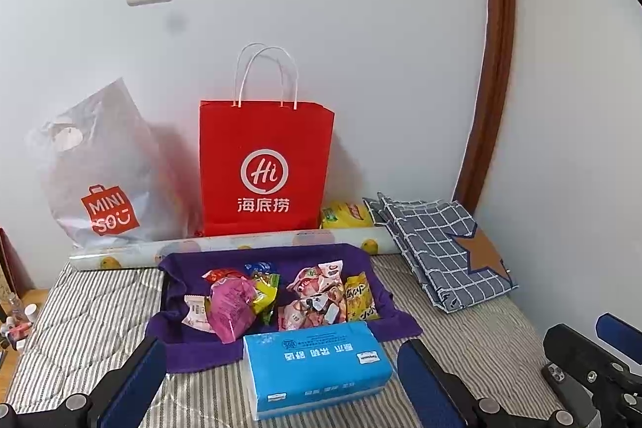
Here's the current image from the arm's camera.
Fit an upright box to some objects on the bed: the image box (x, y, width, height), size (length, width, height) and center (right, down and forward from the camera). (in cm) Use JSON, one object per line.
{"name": "blue tissue box", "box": [243, 321, 149, 99], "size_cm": [15.5, 8.3, 6.1], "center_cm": [-0.5, 17.9, 30.9]}

